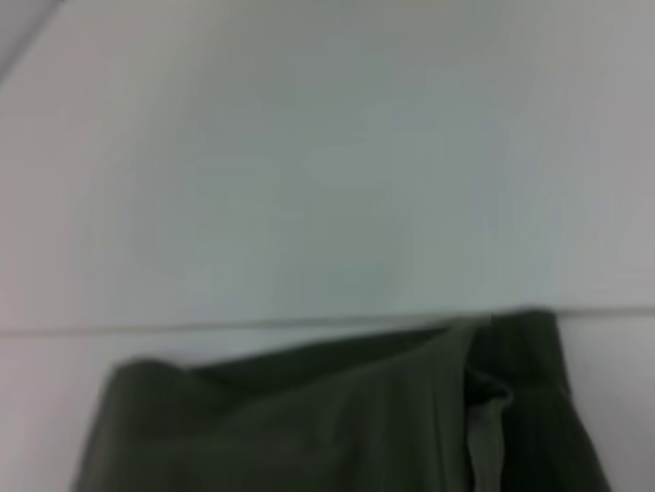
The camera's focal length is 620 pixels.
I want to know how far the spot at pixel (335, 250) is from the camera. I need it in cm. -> 41.3 cm
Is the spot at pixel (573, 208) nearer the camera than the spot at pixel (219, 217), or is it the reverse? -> the spot at pixel (573, 208)
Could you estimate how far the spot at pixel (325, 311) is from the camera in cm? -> 38.3 cm
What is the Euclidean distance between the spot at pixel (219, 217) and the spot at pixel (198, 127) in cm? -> 13.8 cm
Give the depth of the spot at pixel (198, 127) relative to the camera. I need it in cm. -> 58.3 cm
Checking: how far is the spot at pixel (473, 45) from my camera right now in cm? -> 49.5 cm
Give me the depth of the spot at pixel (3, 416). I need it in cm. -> 43.5 cm
